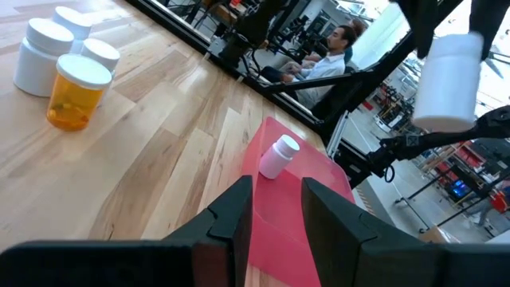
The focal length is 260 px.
<question>What forward advance puts the fingertips level with the cap at pixel (x=49, y=35)? Answer in a sentence.</question>
<answer>The cap at pixel (x=49, y=35) is 6.7 inches ahead.</answer>
<question>sideways move needed to align with the orange pill bottle at pixel (x=84, y=76)? Tell me briefly.</question>
<answer>Maybe 6.9 inches left.</answer>
<question>How far ahead of your fingertips is the orange pill bottle at pixel (x=84, y=76), counting only the way the gripper faces? Tell me briefly.</question>
<answer>About 6.0 inches along the axis.</answer>
<question>To aim the TCP right at the cap at pixel (x=49, y=35), is that up or down in the image? Answer in a sentence.</question>
<answer>Move the hand up.</answer>
<question>To get my fingers lined up with the cap at pixel (x=49, y=35), which way and how far do I move sideways? Tell me briefly.</question>
<answer>8.3 inches left, more or less.</answer>
